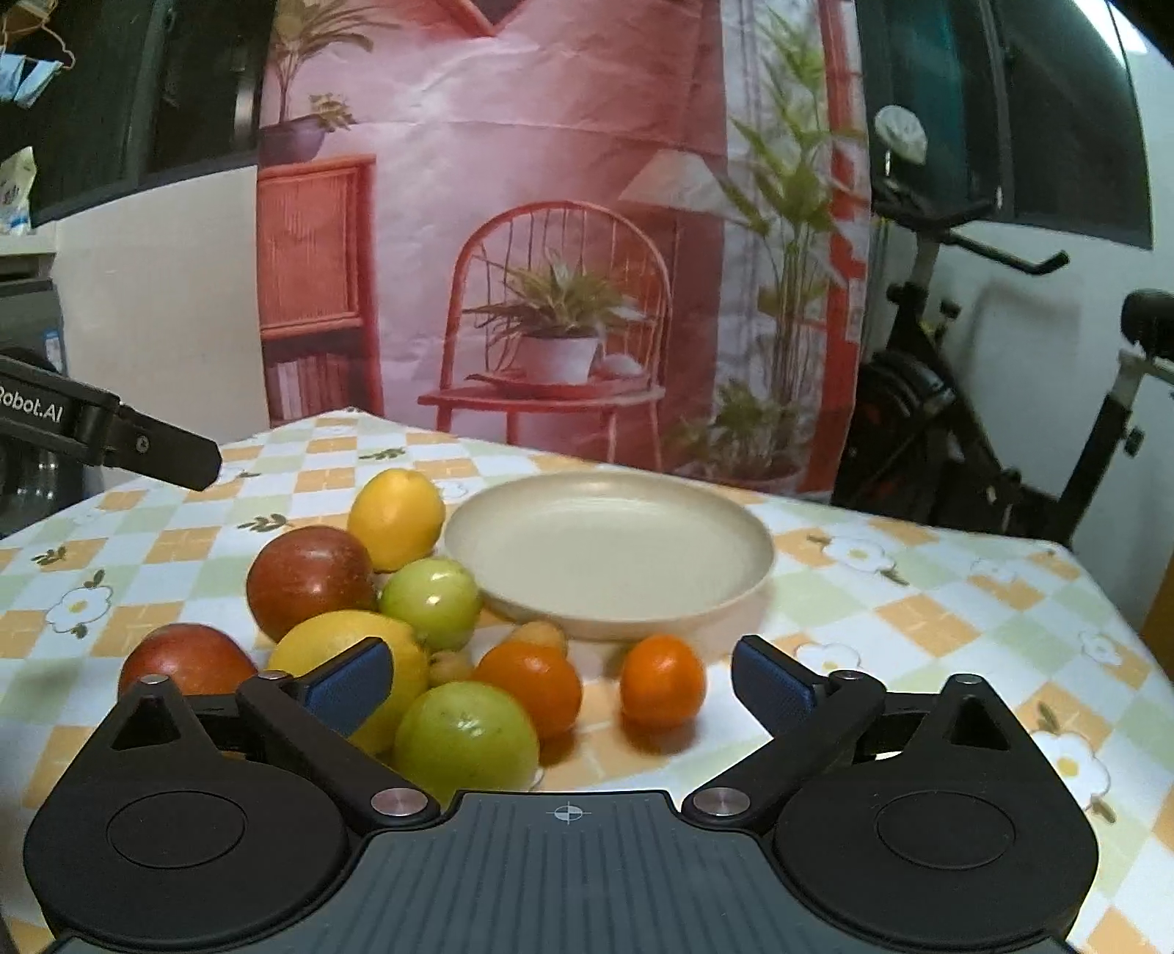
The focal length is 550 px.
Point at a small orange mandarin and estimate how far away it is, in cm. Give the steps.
Pixel: (662, 678)
Edge pixels: (619, 682), (706, 682)
Size in the image = 706 - 619 = 87 px
Physical size ~ 3.4 cm
Distance from the camera = focal length * physical size / size in the image = 550 * 3.4 / 87 = 21.5 cm
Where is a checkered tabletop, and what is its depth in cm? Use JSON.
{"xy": [916, 602], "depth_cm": 28.9}
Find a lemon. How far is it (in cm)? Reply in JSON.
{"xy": [396, 518], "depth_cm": 29.9}
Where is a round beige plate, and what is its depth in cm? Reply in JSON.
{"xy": [610, 551], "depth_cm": 34.2}
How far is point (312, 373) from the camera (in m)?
0.847
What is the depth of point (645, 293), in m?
0.950
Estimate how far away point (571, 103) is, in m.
0.766
